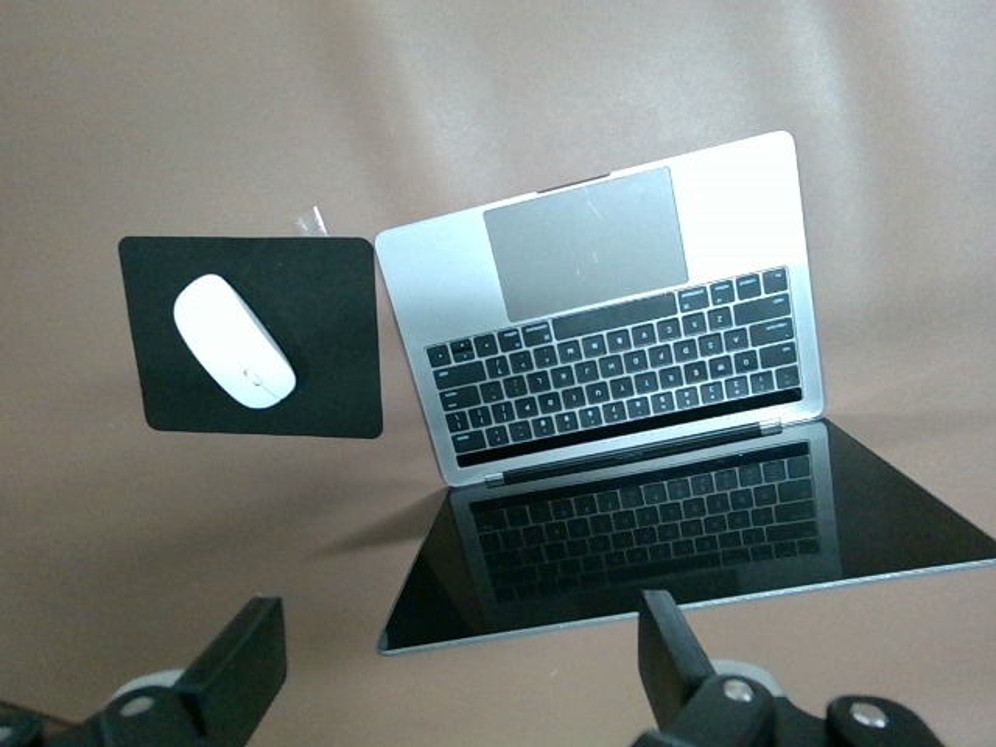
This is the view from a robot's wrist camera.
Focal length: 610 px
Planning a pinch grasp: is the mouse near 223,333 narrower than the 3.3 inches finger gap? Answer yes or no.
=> Yes
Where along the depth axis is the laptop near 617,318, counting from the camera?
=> Approx. 44.8 centimetres
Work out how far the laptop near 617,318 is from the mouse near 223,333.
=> Approx. 29.9 centimetres
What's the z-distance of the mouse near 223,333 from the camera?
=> Approx. 46.0 centimetres
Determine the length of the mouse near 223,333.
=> Approx. 11.0 centimetres
